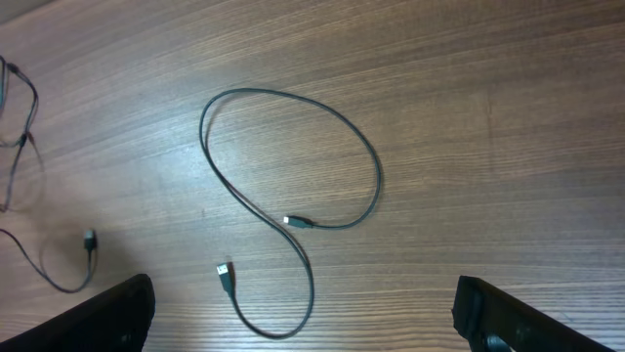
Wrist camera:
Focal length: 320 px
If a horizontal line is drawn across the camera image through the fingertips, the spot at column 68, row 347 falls below it.
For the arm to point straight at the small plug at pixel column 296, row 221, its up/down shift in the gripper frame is 15 cm down.
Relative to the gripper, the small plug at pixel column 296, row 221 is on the left.
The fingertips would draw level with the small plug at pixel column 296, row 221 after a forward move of 28 cm.
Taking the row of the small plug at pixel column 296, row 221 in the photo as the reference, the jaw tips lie below it.
